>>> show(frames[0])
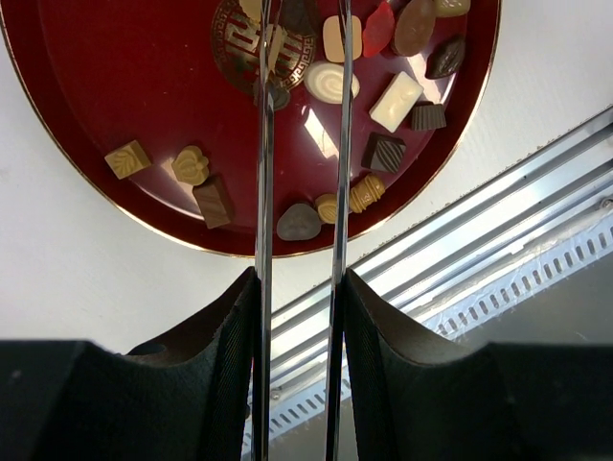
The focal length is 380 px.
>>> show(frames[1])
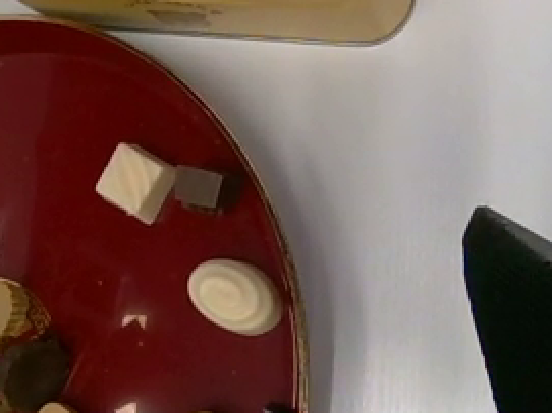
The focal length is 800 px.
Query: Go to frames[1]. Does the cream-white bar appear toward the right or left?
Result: Left
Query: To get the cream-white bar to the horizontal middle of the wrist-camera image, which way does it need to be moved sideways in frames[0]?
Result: Left
